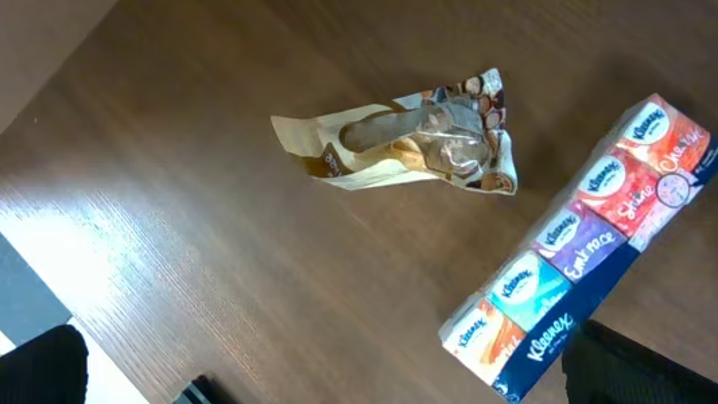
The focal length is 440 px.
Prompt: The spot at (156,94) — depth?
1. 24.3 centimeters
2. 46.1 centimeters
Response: 2.

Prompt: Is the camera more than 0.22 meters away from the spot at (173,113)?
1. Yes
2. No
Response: 1.

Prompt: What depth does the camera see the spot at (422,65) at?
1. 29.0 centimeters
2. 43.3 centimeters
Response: 2.

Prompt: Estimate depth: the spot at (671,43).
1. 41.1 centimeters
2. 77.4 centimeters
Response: 1.

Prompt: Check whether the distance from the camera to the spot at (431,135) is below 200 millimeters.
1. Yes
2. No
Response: 2.

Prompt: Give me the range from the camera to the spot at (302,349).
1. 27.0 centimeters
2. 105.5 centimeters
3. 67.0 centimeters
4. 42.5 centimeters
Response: 4.

